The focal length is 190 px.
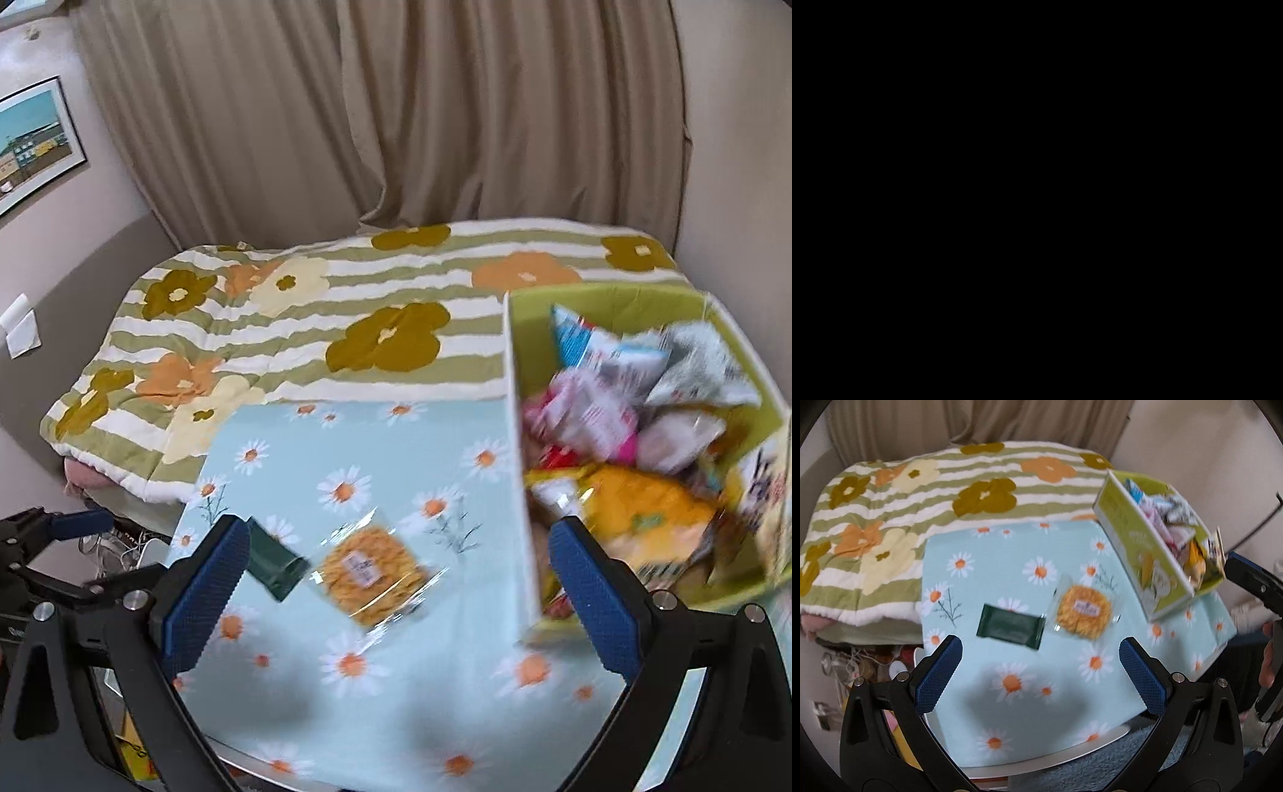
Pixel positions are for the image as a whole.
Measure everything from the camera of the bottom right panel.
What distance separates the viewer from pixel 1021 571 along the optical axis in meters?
0.325

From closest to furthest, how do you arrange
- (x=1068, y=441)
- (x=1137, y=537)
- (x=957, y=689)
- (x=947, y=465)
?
(x=957, y=689), (x=1137, y=537), (x=947, y=465), (x=1068, y=441)

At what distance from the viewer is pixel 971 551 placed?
1.074 feet

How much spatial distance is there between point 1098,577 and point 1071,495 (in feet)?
1.894

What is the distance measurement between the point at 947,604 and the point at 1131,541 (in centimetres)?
35.2

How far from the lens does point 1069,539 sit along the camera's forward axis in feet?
1.254

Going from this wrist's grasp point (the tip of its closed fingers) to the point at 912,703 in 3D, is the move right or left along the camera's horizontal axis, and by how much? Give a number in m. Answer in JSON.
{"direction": "left", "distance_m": 0.050}

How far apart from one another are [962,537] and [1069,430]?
1374 millimetres

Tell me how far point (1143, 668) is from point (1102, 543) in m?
0.356

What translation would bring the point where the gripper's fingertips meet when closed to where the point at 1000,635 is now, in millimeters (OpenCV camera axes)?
(-61, 40, 134)

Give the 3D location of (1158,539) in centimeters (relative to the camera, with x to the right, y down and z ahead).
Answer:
(19.0, -7.2, 25.3)

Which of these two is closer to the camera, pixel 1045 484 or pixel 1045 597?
pixel 1045 597

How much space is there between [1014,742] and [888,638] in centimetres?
64.5

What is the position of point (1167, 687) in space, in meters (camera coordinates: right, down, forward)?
(0.054, 0.044, 0.057)

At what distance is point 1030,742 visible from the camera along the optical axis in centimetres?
19.4

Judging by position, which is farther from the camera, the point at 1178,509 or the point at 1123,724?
the point at 1178,509

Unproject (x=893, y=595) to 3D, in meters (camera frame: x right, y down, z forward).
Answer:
(-0.405, 0.032, 0.387)

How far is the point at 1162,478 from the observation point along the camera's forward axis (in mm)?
840

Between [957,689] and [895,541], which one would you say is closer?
[957,689]

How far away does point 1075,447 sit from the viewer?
1190mm

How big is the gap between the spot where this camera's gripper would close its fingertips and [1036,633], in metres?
0.149

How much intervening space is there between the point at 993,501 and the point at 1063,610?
56.9 centimetres

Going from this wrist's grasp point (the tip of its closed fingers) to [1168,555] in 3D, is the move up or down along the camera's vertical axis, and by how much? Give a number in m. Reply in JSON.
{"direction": "up", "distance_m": 0.080}

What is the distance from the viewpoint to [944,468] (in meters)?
0.736

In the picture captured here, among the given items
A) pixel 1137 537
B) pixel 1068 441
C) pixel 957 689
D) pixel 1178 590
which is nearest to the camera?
pixel 957 689

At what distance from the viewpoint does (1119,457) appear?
1133 mm

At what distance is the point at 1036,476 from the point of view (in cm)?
79.8
